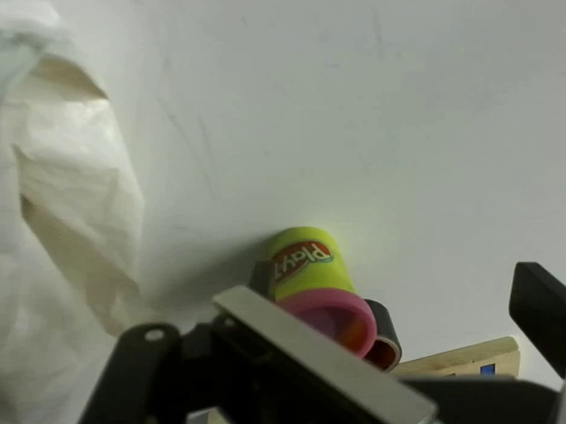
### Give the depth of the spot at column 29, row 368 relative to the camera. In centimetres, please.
That's 16 centimetres.

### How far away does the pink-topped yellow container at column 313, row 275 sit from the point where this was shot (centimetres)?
The camera is 19 centimetres from the pink-topped yellow container at column 313, row 275.

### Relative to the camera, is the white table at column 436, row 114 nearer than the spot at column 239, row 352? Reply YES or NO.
NO

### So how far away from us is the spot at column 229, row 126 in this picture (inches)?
It's 7 inches away.

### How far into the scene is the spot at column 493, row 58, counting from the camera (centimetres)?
That's 18 centimetres.

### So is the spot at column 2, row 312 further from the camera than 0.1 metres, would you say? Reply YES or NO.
YES

